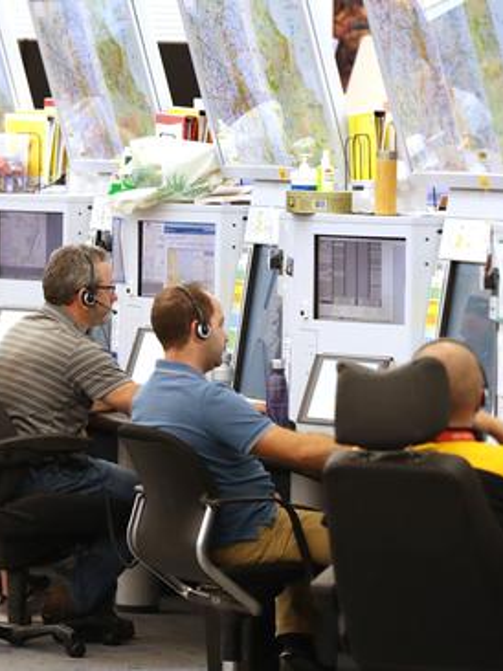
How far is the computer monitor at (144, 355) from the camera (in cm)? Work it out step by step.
Endpoints: (151, 329), (134, 381)
Actual span ~ 16.9 cm
Apparent span = sqrt((151 - 134)**2 + (381 - 329)**2) = 55 px
Focal length ~ 4520 px
Distance from the camera = focal length * actual span / apparent span = 4520 * 16.9 / 55 = 1388.9 cm
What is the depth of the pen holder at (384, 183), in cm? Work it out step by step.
Endpoints: (385, 151), (385, 215)
Actual span ~ 16.9 cm
Apparent span = 215 - 151 = 64 px
Distance from the camera = focal length * actual span / apparent span = 4520 * 16.9 / 64 = 1193.6 cm
